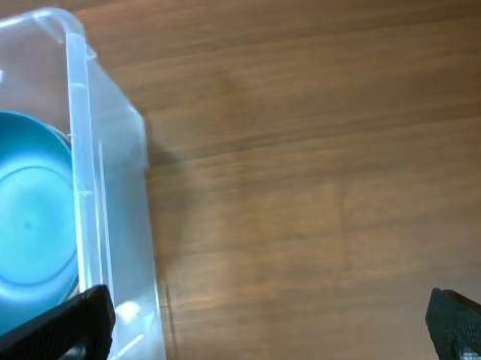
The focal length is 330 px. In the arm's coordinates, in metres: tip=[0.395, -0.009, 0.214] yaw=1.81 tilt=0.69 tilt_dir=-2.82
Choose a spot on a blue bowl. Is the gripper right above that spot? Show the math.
Blue bowl: pixel (15, 220)
Going straight down, the gripper lands at: (296, 278)
Error right in the picture ≈ -0.279 m
Error up in the picture ≈ 0.054 m
Picture right, in the arm's axes = (cos(yaw), sin(yaw)) = (cos(1.81), sin(1.81)) = (-0.237, 0.972)
Picture up, in the arm's axes = (-sin(yaw), cos(yaw)) = (-0.972, -0.237)
Move = error right * picture right + error up * picture up = -0.279 * (-0.237, 0.972) + 0.054 * (-0.972, -0.237) = (0.014, -0.284) m
New position = tip + move = (0.395, -0.009) + (0.014, -0.284) = (0.409, -0.293) m
Length of the move = sqrt(0.014^2 + (-0.284)^2) = 0.284 m
Lined up (within 0.02 m)? 0.284 >= 0.02, so no
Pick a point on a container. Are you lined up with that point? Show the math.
Container: pixel (32, 74)
Going straight down, the gripper lands at: (296, 278)
Error right in the picture ≈ -0.230 m
Error up in the picture ≈ 0.174 m
Picture right, in the arm's axes = (cos(yaw), sin(yaw)) = (cos(1.81), sin(1.81)) = (-0.237, 0.972)
Picture up, in the arm's axes = (-sin(yaw), cos(yaw)) = (-0.972, -0.237)
Move = error right * picture right + error up * picture up = -0.230 * (-0.237, 0.972) + 0.174 * (-0.972, -0.237) = (-0.115, -0.265) m
New position = tip + move = (0.395, -0.009) + (-0.115, -0.265) = (0.280, -0.274) m
Length of the move = sqrt((-0.115)^2 + (-0.265)^2) = 0.289 m
Lined up (within 0.02 m)? 0.289 >= 0.02, so no
